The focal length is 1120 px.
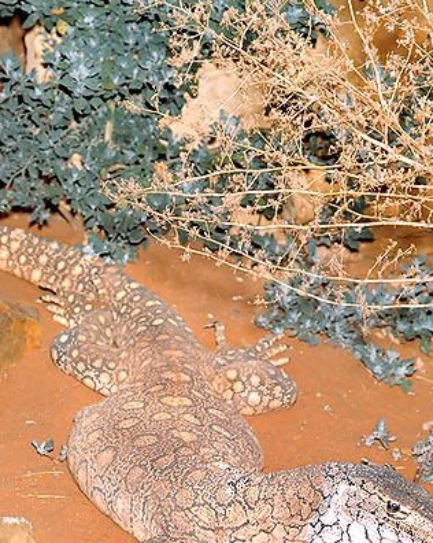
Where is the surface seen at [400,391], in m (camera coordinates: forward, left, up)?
(7.29, -1.20, -0.78)

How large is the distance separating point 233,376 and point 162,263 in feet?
5.36

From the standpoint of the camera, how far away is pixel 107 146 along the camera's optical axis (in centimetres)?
836

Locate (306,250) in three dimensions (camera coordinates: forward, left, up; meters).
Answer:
(7.86, -0.63, 0.15)

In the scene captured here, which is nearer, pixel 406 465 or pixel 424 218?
pixel 406 465

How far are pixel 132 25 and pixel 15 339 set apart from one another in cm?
254

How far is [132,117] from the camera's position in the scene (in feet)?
27.5

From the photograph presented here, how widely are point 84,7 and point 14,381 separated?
2919 millimetres

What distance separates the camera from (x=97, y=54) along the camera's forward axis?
8308mm

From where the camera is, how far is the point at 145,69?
8.23m

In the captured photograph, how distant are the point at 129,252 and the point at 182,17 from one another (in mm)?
1723

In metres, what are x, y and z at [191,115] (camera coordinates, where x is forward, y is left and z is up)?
(8.41, 0.19, 1.15)

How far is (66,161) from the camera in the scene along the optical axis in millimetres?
8566

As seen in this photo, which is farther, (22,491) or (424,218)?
(424,218)

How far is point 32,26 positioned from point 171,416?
12.0 ft

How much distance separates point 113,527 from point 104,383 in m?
1.27

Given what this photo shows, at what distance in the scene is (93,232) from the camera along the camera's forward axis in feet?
27.2

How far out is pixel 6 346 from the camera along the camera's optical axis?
7.13 metres

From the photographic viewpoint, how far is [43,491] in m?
6.09

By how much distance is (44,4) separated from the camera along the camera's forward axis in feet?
27.5

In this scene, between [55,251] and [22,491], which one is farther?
[55,251]
